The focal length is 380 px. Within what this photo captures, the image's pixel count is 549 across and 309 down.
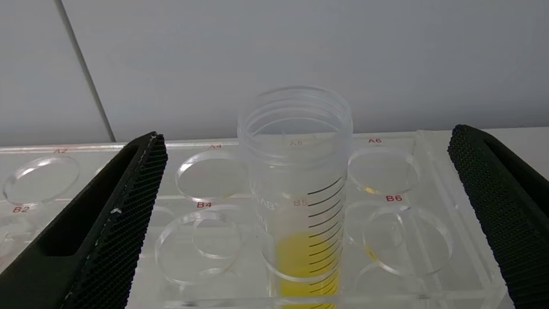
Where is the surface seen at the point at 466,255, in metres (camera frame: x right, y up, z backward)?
(0.105, -0.055, -0.205)

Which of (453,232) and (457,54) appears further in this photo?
(457,54)

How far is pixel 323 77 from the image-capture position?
0.930 feet

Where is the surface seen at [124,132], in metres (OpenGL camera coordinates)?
(-0.123, 0.018, -0.311)

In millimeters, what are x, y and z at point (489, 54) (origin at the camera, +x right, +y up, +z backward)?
(157, 73, -274)

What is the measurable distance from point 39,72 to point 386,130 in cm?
27.0

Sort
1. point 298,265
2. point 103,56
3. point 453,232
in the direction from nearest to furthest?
point 298,265 → point 453,232 → point 103,56

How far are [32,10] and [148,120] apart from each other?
0.343 feet

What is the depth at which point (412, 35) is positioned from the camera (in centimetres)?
26.4

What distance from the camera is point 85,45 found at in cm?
26.3

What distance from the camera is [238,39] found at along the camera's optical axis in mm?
264

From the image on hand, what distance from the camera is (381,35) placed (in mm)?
264

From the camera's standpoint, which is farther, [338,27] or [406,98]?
[406,98]

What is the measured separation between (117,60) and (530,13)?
28.9 cm

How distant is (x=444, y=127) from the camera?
1.031ft

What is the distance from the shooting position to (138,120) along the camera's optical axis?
30.4 cm

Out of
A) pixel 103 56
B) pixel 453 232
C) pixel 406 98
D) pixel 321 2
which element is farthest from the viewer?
pixel 406 98

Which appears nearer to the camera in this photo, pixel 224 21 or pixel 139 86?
pixel 224 21

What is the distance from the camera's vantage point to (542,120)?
1.019ft

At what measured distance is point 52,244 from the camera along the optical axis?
3.13 inches

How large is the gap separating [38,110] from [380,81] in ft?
0.873

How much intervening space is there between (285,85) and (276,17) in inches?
2.03

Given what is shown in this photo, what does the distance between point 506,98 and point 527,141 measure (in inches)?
1.55
